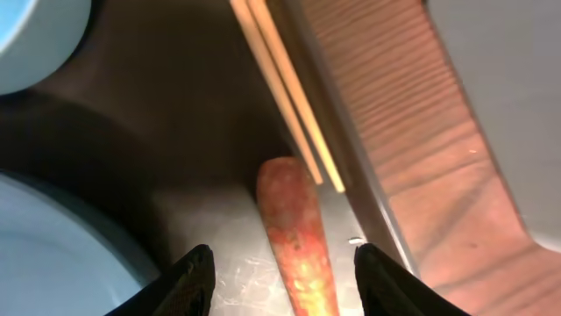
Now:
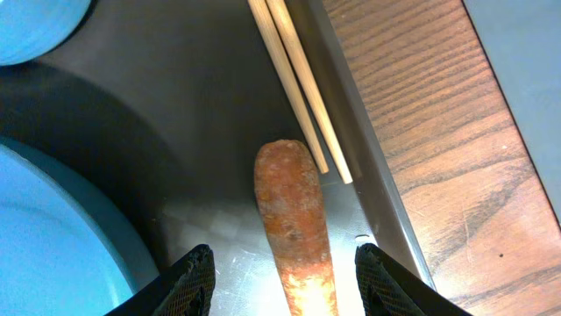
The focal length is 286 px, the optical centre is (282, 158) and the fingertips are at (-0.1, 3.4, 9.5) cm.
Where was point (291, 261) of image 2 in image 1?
[296, 268]
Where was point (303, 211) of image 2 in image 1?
[305, 223]
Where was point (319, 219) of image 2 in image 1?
[319, 229]
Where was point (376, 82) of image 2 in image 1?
[360, 97]
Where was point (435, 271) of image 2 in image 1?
[419, 265]
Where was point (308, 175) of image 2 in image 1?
[307, 189]
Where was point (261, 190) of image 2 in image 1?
[265, 205]
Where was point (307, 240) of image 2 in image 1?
[309, 248]
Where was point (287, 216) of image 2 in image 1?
[291, 228]
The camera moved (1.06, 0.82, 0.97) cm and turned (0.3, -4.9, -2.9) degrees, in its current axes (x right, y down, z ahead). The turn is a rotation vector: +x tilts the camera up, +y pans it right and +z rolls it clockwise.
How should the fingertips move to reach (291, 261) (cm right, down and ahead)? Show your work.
Match in image 1: (296, 268)
Lens distortion: small
Without the rotation = (296, 268) rotated by (-0.3, 4.9, 2.9) degrees = (315, 272)
Shift in x = 315 − 291 = 24 px
Pixels from centre = 315 − 282 = 33 px
Depth = (focal length × move right − pixels from centre × move ahead) / shift = (286 × 1.06 − 33 × 0.97) / 24 = (303.16 − 32.01) / 24 = 271.15 / 24 = 11.3 cm
Right of the camera = (x − centre x) × depth / focal length = (291 − 282) × 11.3 / 286 = 0.4 cm
Down from the camera = (y − centre y) × depth / focal length = (261 − 158) × 11.3 / 286 = 4.1 cm
Offset = (right, down, depth) − fingertips = (0.4, 4.1, 11.3) − (-0.1, 3.4, 9.5) = (0.5, 0.7, 1.8) cm
Between the fingers? maybe
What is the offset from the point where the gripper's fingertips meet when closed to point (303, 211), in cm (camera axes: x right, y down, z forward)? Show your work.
Match in image 1: (305, 223)
Lens distortion: small
Without the rotation = (305, 223) rotated by (-0.3, 4.9, 2.9) degrees = (326, 227)
Shift in x = 326 − 303 = 23 px
Pixels from centre = 326 − 282 = 44 px
Depth = (focal length × move right − pixels from centre × move ahead) / shift = (286 × 1.06 − 44 × 0.97) / 23 = (303.16 − 42.68) / 23 = 260.48 / 23 = 11.3 cm
Right of the camera = (x − centre x) × depth / focal length = (303 − 282) × 11.3 / 286 = 0.8 cm
Down from the camera = (y − centre y) × depth / focal length = (211 − 158) × 11.3 / 286 = 2.1 cm
Offset = (right, down, depth) − fingertips = (0.8, 2.1, 11.3) − (-0.1, 3.4, 9.5) = (0.9, -1.3, 1.8) cm
Between the fingers? no
